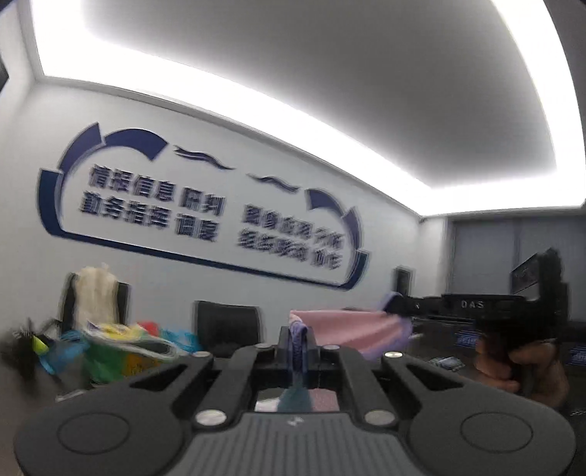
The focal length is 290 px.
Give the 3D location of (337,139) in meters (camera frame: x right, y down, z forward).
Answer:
(0.548, -1.234, 3.429)

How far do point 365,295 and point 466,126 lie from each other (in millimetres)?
2626

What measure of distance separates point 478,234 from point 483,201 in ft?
1.90

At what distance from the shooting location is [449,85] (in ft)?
7.05

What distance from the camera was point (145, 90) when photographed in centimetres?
233.2

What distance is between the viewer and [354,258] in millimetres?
3844

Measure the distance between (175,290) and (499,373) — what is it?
8.917ft

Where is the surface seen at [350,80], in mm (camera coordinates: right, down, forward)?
(542, -1541, 2454)

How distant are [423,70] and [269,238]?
7.768 feet

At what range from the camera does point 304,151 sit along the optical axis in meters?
3.33

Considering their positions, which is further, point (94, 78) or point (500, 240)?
point (500, 240)

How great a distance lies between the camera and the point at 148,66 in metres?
2.14

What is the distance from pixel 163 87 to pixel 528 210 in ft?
15.92

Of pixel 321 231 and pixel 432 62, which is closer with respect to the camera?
pixel 432 62

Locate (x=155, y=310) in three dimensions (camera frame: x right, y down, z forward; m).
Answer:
(-1.291, 0.656, 2.419)

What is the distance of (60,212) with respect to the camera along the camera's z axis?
1.97 metres

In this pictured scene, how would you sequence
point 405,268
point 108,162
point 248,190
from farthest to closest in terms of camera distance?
point 405,268 → point 248,190 → point 108,162

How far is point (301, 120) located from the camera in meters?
3.12

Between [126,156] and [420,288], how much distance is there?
451.1cm

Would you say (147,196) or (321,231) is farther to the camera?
(321,231)

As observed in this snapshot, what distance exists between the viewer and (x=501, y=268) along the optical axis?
11.501 feet

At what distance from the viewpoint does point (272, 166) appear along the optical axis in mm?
3235

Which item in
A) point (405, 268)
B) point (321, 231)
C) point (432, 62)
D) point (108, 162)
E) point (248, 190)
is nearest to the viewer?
point (432, 62)
